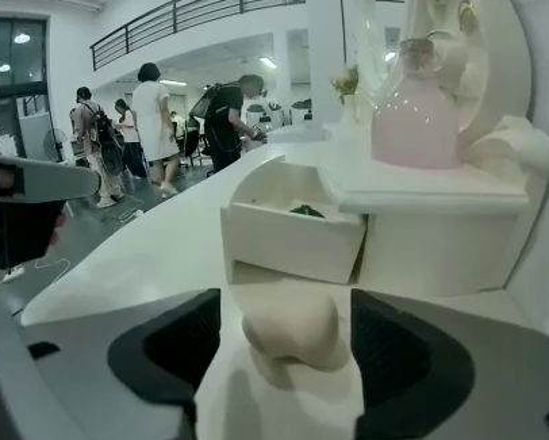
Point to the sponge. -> (290,336)
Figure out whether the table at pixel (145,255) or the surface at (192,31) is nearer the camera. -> table at pixel (145,255)
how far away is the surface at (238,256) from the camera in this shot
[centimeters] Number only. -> 17.4
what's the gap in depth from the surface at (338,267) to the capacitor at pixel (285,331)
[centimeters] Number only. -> Not in the image.
